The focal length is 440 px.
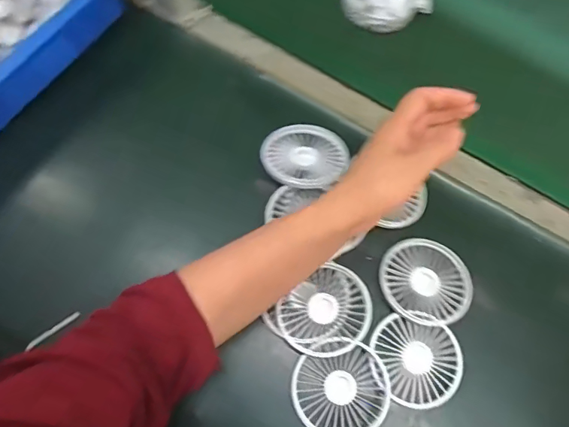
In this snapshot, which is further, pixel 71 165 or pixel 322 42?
pixel 322 42

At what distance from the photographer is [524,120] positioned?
655mm

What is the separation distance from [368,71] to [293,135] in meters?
0.244

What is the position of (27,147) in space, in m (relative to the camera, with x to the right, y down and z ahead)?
(-0.287, -0.073, 0.491)

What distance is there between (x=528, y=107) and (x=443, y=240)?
327mm

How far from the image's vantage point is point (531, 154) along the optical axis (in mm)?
659

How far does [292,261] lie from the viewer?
0.350 metres

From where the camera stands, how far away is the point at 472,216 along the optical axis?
0.467 metres

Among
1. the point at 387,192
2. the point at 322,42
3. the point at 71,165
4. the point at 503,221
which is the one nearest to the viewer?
the point at 387,192

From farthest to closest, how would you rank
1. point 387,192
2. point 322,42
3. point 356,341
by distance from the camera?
point 322,42, point 356,341, point 387,192

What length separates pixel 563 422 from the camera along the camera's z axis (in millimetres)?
401

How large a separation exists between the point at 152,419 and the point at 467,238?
1.127 ft

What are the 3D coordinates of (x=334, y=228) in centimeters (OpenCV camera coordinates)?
(3.9, 1.1, 34.4)

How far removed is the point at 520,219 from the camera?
18.44 inches

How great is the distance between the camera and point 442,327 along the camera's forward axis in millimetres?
427

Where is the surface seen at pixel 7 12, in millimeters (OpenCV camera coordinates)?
(-302, -219, 479)

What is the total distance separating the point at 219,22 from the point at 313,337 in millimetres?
388

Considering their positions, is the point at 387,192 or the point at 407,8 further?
the point at 407,8

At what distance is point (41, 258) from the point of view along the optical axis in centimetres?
56.4

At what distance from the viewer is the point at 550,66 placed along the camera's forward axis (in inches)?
24.67

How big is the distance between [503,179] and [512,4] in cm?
30.7

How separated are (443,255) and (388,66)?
33.6cm

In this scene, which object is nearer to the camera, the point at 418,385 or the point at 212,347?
the point at 212,347
